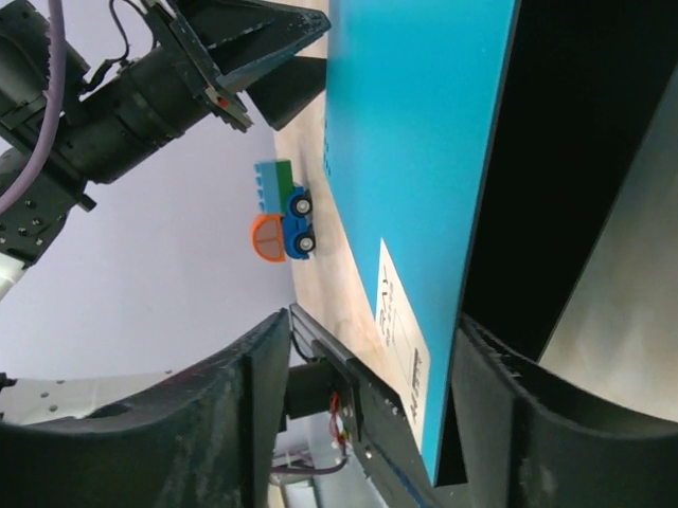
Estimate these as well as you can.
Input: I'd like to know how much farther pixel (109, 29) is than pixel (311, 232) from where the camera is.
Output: 17.5 centimetres
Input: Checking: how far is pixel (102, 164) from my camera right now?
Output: 34.8 centimetres
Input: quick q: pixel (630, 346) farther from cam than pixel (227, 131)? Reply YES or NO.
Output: NO
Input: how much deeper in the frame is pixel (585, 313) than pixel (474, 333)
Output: 4.4 centimetres
